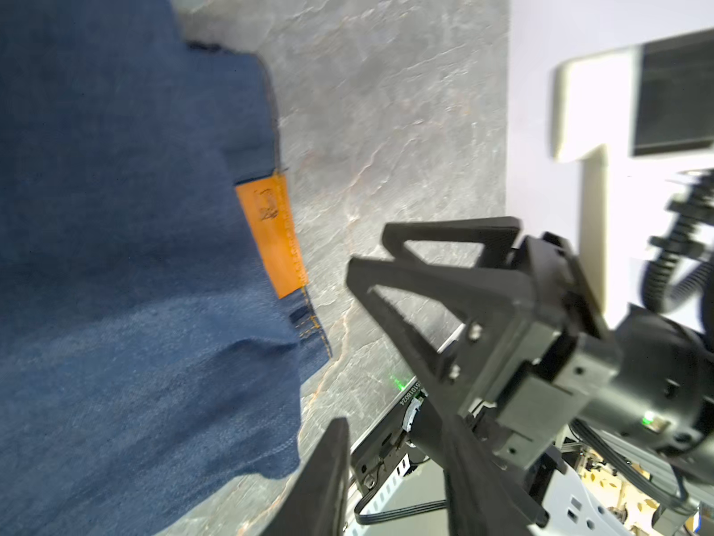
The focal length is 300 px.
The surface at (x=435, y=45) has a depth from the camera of 26.5 cm.
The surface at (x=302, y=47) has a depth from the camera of 18.8 cm.
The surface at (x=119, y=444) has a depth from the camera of 16.8 cm.
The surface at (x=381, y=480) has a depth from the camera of 33.6 cm.
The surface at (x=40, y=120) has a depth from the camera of 12.8 cm.
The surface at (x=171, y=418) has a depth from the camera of 18.1 cm.
